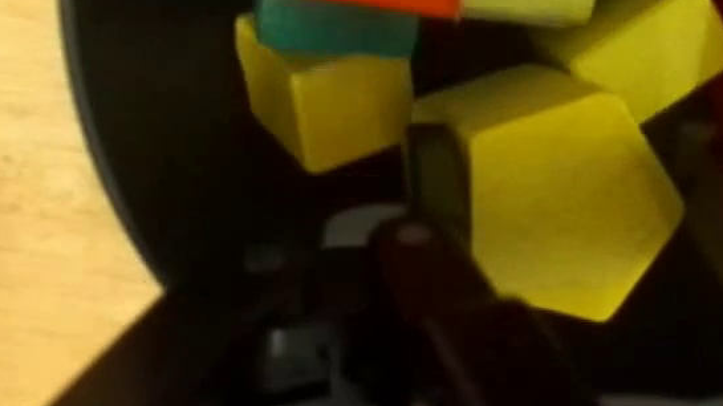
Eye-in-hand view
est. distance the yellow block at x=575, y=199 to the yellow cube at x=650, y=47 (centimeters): 3.1
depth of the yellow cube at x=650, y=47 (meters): 0.167
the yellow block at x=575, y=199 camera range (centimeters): 15.7
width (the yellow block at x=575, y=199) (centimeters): 3.3
